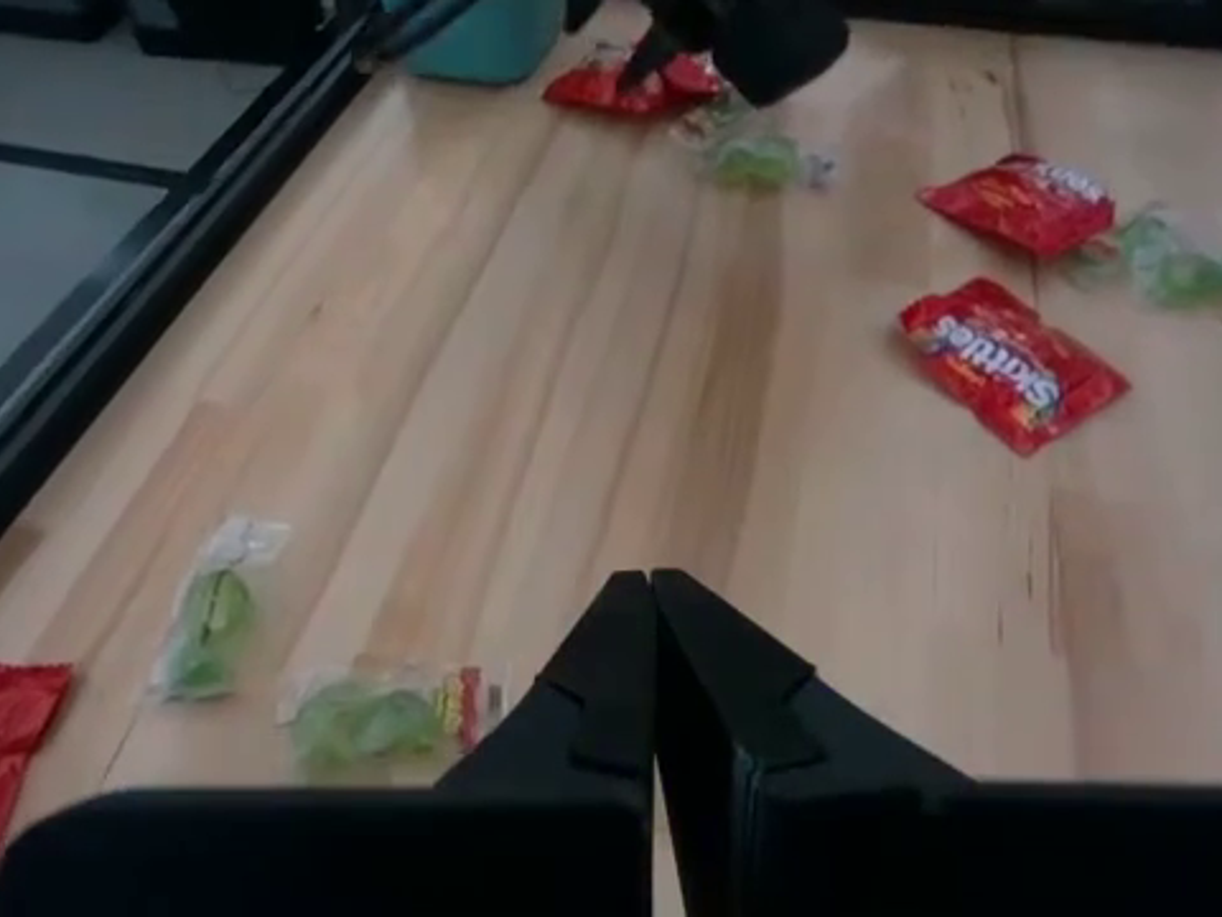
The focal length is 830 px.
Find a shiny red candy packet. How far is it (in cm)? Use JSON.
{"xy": [1032, 383], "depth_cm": 33.4}
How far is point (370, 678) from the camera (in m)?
0.274
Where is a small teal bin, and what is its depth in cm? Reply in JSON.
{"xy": [490, 49], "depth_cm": 48.4}
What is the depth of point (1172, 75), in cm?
48.8
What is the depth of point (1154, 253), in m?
0.380
